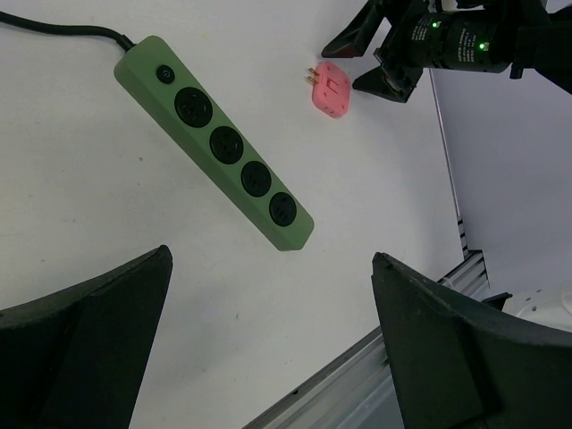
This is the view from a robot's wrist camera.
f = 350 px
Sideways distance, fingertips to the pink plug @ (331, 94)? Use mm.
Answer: right: 62 mm
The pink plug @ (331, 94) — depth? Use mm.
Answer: 459 mm
